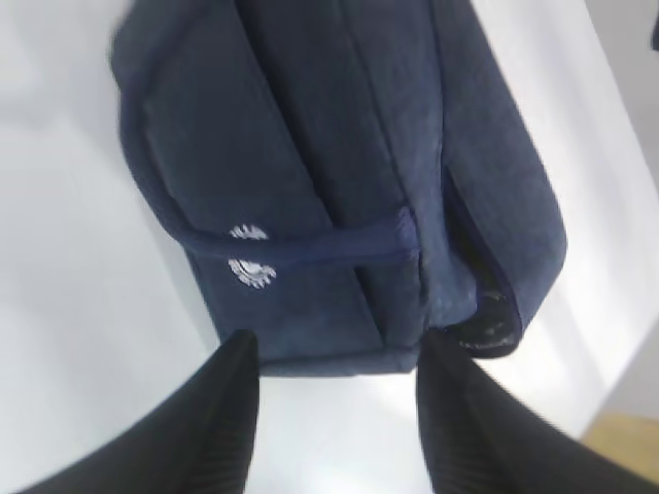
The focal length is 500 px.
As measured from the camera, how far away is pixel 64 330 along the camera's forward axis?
257 mm

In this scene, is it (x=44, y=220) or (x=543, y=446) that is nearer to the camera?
(x=543, y=446)

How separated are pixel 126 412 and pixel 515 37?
1.588ft

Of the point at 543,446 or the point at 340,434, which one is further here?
the point at 340,434

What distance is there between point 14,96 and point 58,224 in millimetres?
65

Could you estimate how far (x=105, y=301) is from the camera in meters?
0.270

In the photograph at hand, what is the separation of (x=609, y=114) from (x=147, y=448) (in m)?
0.718

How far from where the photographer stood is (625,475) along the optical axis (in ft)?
0.212

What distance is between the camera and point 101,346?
26.9 centimetres

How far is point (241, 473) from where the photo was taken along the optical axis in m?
0.102

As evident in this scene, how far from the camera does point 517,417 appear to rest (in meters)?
0.081

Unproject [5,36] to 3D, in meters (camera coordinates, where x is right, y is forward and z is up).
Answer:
(-0.155, 0.243, 0.093)

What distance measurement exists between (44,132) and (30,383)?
124mm

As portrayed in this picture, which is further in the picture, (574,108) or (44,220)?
(574,108)

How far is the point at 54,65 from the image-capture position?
25.7 centimetres

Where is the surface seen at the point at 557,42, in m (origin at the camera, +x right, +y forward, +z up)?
(0.254, 0.570, 0.209)

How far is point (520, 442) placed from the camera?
0.240 feet
